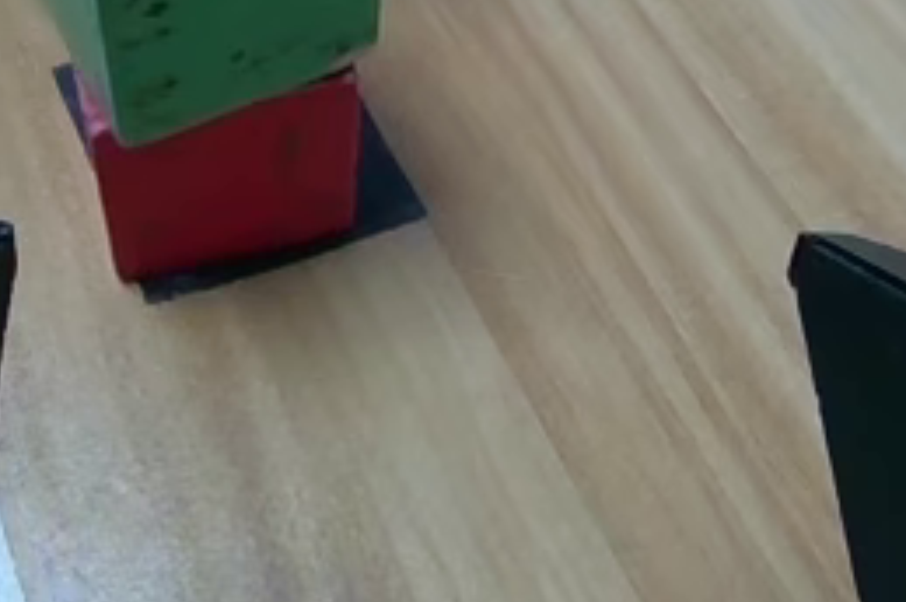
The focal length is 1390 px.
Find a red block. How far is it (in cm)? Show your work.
Pixel: (250, 183)
Edge pixels: (98, 178), (353, 172)
Size in pixels = √((353 - 98)² + (178 - 172)²) = 255 px
Actual size ≈ 4.1 cm
Depth = focal length × actual size / size in pixels = 1390 × 4.1 / 255 = 22.3 cm
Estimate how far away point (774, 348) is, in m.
0.215
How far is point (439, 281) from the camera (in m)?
0.224
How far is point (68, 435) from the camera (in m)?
0.210
